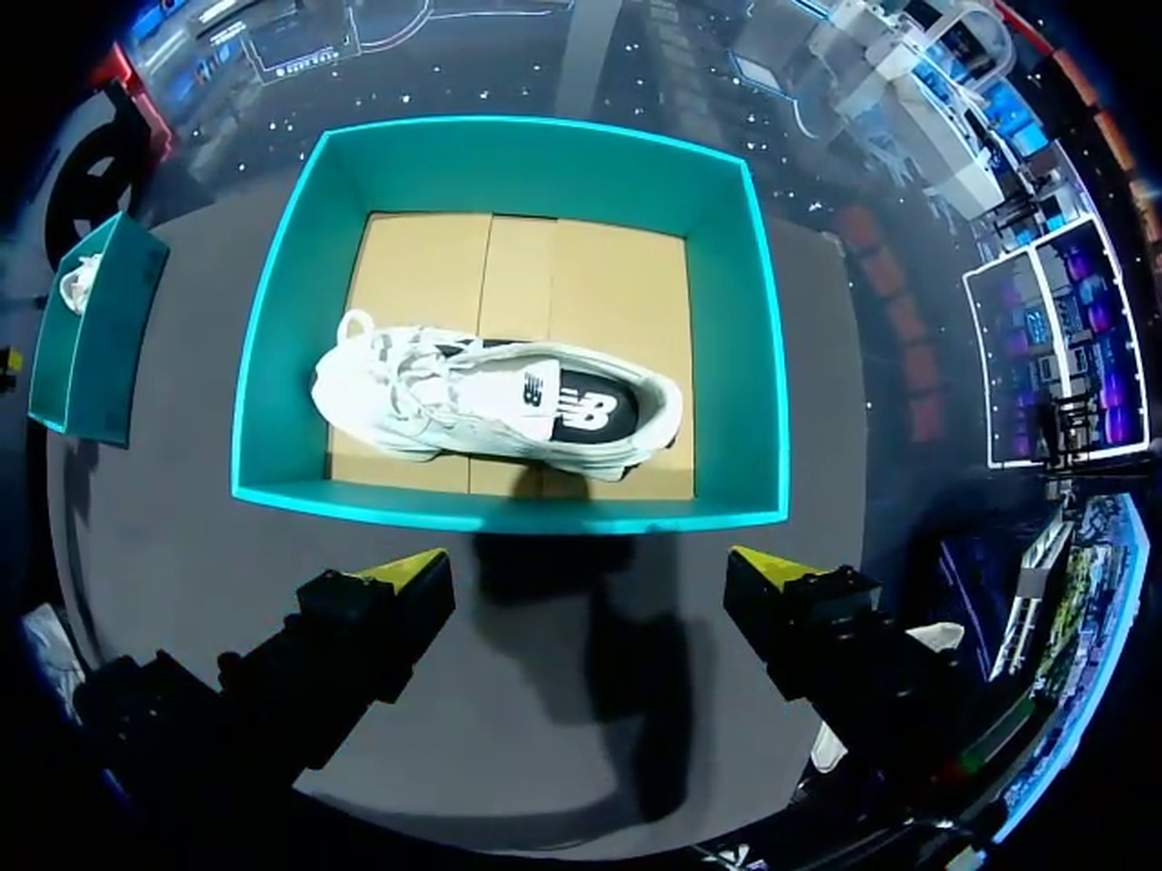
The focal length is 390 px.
| the shoe near (491, 409)_width | 0.073 m |
| depth at the shoe near (491, 409) | 0.243 m |
